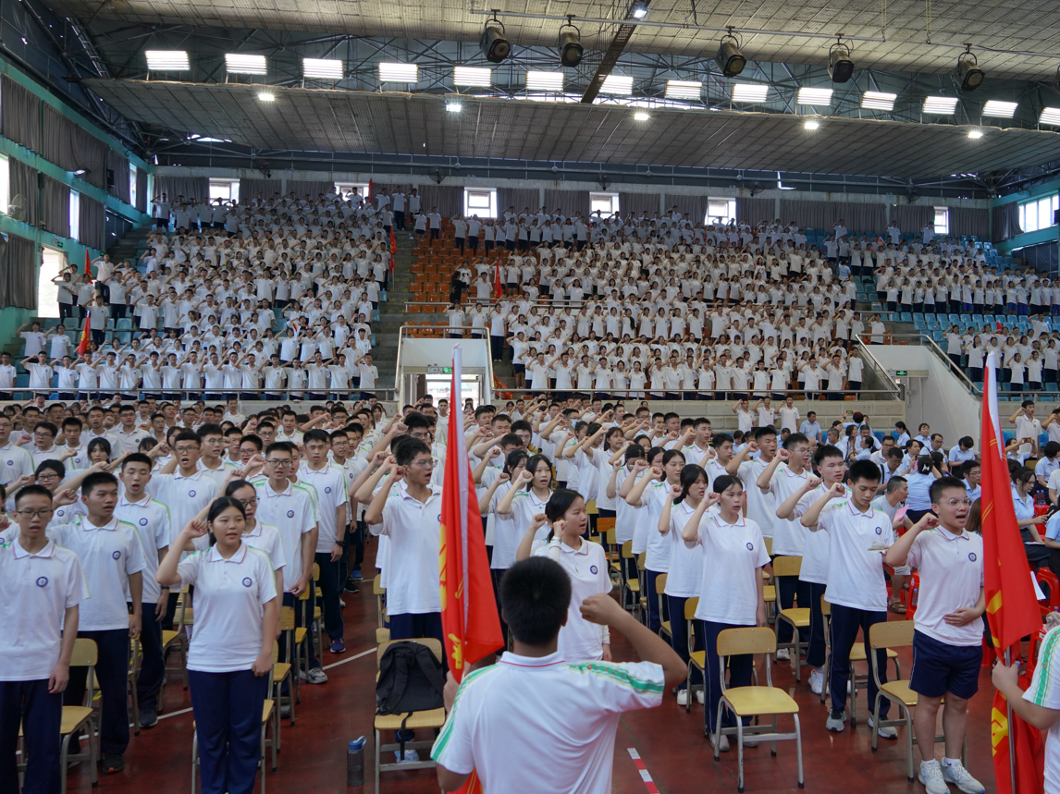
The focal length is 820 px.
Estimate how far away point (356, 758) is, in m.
4.871
